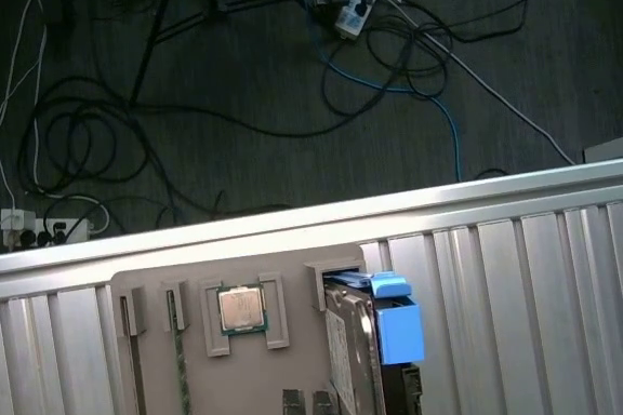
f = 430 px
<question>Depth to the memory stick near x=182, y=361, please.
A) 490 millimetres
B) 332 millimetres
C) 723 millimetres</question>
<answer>B) 332 millimetres</answer>
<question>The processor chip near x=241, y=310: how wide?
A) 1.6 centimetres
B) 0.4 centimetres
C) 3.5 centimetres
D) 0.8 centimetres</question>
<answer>C) 3.5 centimetres</answer>
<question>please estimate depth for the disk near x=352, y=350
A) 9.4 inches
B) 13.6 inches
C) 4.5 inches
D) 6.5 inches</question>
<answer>A) 9.4 inches</answer>
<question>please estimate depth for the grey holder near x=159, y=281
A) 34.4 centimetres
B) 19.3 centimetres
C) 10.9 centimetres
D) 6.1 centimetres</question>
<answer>A) 34.4 centimetres</answer>
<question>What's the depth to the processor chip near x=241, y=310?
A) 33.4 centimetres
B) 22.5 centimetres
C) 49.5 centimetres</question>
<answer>A) 33.4 centimetres</answer>
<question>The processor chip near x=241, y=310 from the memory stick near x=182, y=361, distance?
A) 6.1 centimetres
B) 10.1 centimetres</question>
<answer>A) 6.1 centimetres</answer>
